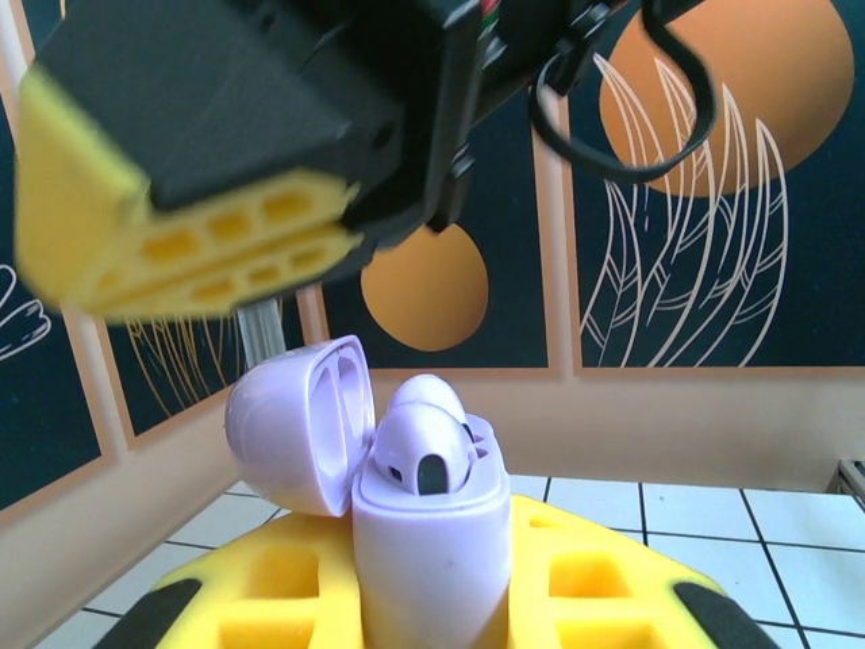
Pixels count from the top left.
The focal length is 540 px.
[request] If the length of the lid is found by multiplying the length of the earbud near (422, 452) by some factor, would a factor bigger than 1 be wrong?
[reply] no
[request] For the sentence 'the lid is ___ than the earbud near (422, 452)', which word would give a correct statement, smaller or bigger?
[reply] bigger
